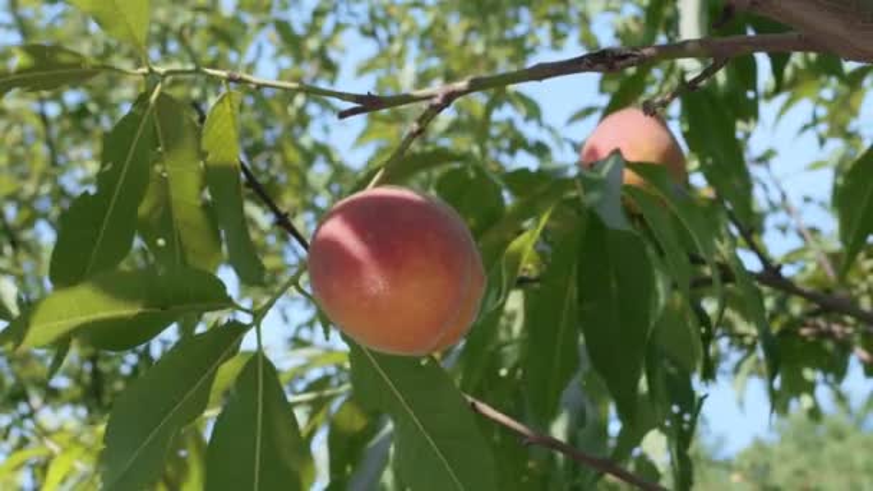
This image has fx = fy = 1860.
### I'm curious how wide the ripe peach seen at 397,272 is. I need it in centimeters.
I'd say 7.1 cm.

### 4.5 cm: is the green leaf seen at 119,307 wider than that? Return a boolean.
False

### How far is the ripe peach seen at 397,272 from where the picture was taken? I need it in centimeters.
72.7 cm.

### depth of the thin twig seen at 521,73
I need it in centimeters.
Maybe 69.9 cm.

